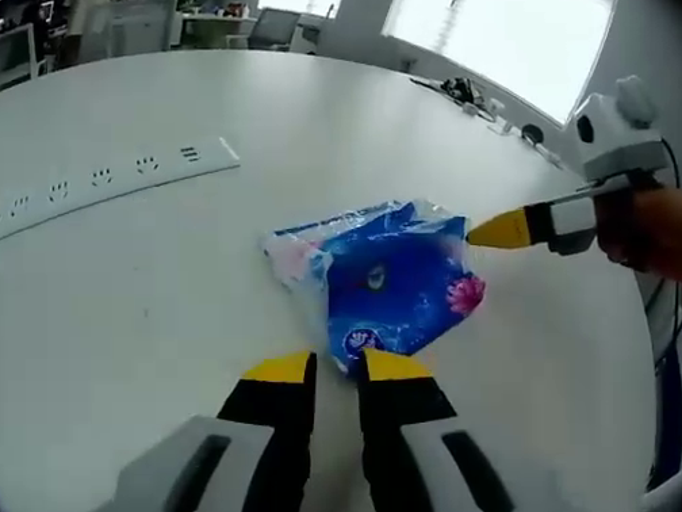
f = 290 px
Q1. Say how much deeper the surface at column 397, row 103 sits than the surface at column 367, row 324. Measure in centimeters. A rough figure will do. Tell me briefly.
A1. It's 41 cm deeper.

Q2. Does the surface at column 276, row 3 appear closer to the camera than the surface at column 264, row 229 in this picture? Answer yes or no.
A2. No.

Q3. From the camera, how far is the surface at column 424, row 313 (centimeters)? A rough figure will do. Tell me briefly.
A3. Roughly 17 cm.

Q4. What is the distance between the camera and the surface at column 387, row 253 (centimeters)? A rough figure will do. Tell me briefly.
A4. Somewhere near 17 cm.

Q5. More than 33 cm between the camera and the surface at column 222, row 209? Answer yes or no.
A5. No.

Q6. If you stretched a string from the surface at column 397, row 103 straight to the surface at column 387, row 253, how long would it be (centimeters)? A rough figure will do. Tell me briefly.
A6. About 52 cm.

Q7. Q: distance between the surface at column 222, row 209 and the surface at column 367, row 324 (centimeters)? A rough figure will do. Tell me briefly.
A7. About 12 cm, straight-line.

